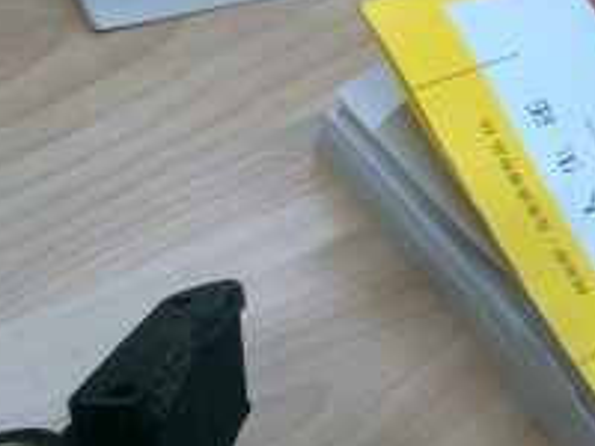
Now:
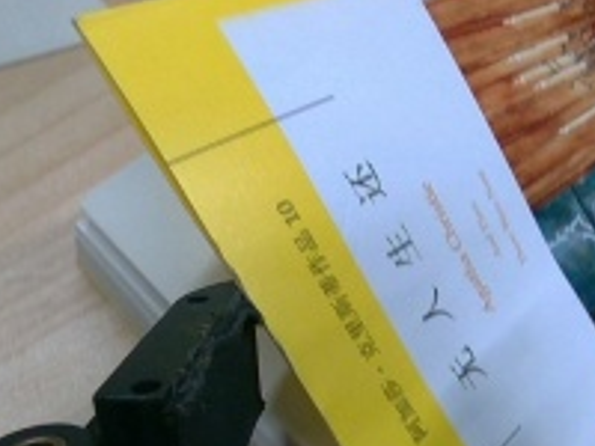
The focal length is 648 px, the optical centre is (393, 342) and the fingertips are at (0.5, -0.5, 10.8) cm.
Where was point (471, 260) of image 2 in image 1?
out of view
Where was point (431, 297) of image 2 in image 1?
[590, 197]
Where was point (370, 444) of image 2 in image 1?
[545, 289]
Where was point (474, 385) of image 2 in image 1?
out of view
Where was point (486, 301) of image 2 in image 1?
out of view
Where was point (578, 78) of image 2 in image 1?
out of view
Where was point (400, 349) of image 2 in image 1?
[567, 229]
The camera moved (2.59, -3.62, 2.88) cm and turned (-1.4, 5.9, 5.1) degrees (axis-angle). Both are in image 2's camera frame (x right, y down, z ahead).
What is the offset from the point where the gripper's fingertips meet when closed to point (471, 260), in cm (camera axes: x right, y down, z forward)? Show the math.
Match in image 1: out of view, so can't triangulate
Estimated depth ≈ 13.5 cm
Right of the camera = (x − centre x) × depth / focal length = (471 − 393) × 13.5 / 648 = 1.6 cm
Down from the camera = (y − centre y) × depth / focal length = (260 − 342) × 13.5 / 648 = -1.7 cm
From the fingertips = (right, down, depth) − fingertips = (1.6, -1.7, 13.5) − (0.5, -0.5, 10.8) = (1.1, -1.2, 2.7) cm
Would the fingertips close on that exact spot? no
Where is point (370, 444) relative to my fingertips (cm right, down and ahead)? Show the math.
Match in image 1: (545, 289)
Lens distortion: small
With the camera's turn undone = (545, 289) rotated by (1.4, -5.9, -5.1) degrees = (471, 264)
Disparity in y = 264 − 444 = -180 px
Pixels from centre = 264 − 342 = -78 px
Depth = (focal length × move down − pixels from centre × move ahead) / disparity = (648 × (-3.62) − (-78) × 2.88) / (-180) = (-2345.76 − (-224.64)) / (-180) = -2121.12 / (-180) = 11.8 cm
Right of the camera = (x − centre x) × depth / focal length = (370 − 393) × 11.8 / 648 = -0.4 cm
Down from the camera = (y − centre y) × depth / focal length = (444 − 342) × 11.8 / 648 = 1.9 cm
From the fingertips = (right, down, depth) − fingertips = (-0.4, 1.9, 11.8) − (0.5, -0.5, 10.8) = (-0.9, 2.4, 1.0) cm
Would the fingertips close on that exact spot? no
